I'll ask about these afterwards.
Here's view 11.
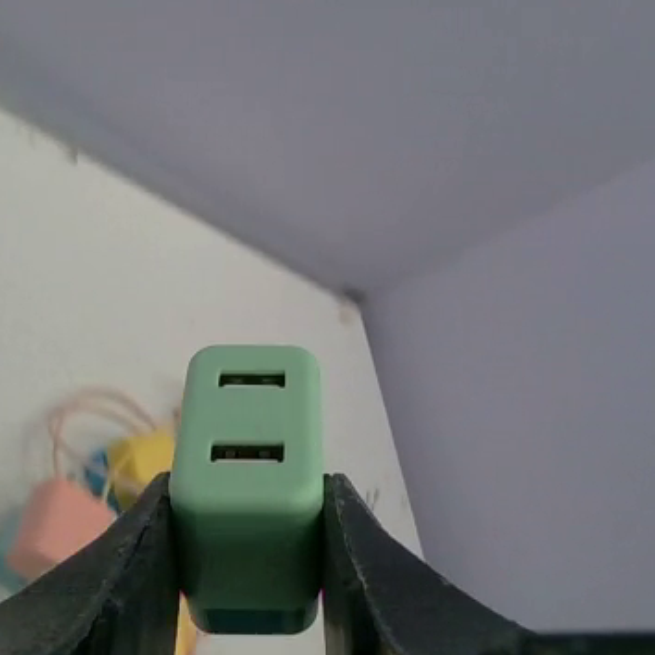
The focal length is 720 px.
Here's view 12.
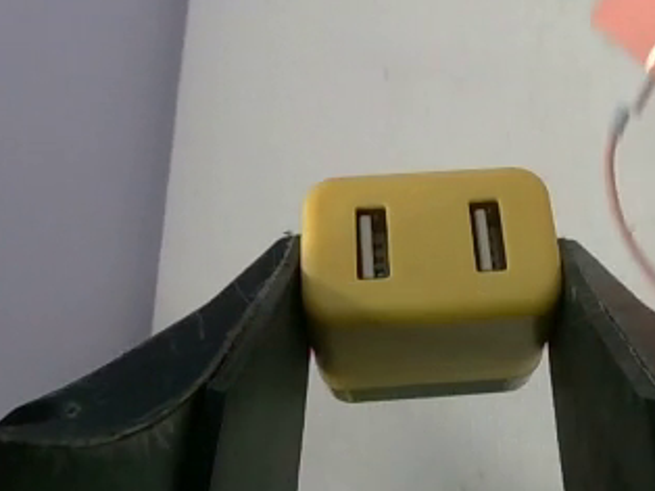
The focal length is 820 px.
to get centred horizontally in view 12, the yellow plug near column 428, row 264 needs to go left.
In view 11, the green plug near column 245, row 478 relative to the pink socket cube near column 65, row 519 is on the right.
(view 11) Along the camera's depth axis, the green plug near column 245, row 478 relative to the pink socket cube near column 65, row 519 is closer.
